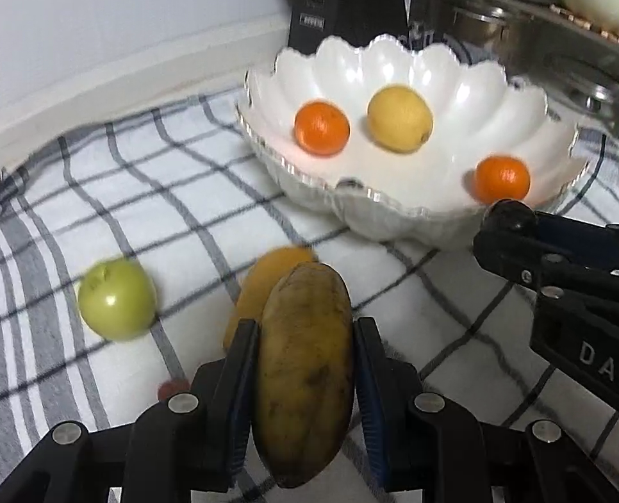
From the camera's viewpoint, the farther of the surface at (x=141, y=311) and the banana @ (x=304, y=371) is the surface at (x=141, y=311).
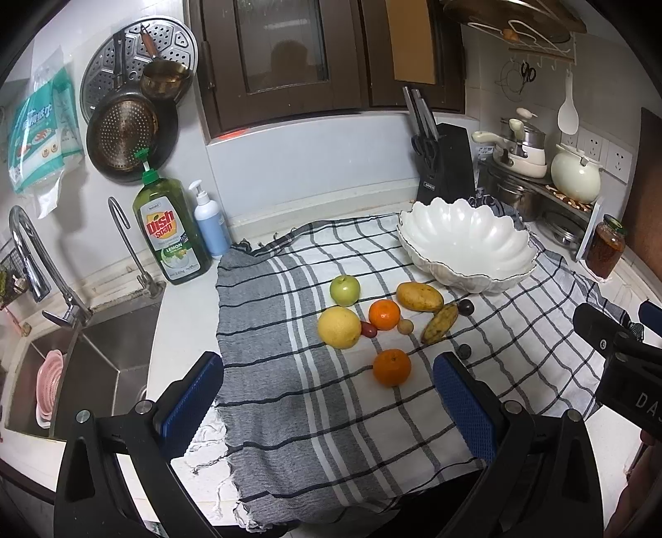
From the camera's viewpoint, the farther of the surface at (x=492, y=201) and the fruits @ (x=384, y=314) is the surface at (x=492, y=201).
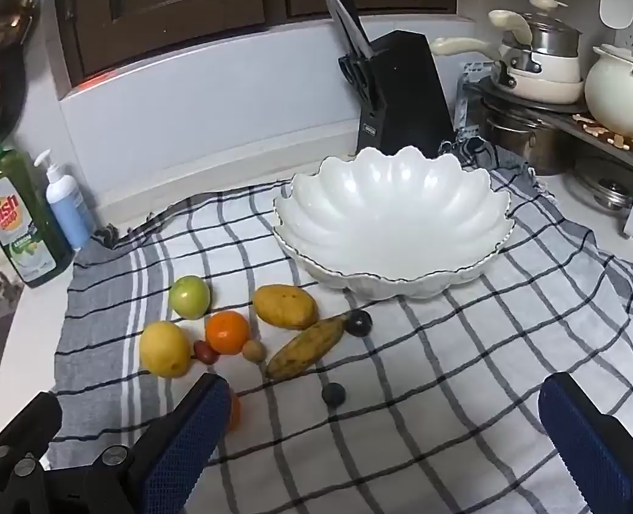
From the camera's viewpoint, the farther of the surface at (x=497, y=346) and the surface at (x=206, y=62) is the surface at (x=206, y=62).
